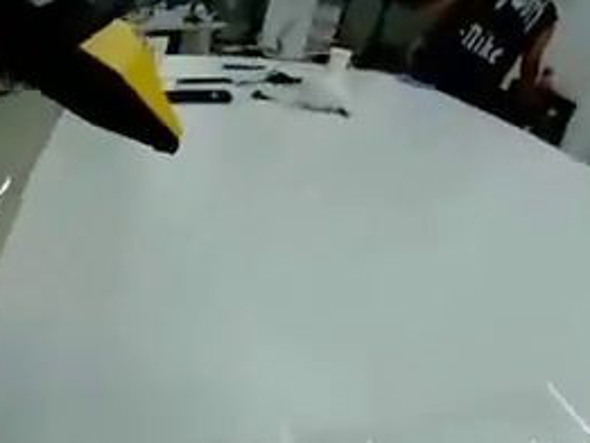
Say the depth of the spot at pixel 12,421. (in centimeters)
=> 19.2 centimeters or so.
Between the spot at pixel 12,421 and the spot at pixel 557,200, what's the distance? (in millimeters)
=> Somewhere around 750 millimeters.
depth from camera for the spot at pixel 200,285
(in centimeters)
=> Estimated at 30.8 centimeters.
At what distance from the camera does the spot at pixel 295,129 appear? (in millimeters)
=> Somewhere near 716 millimeters.
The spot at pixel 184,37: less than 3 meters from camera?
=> no
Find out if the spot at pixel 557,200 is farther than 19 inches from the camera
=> yes
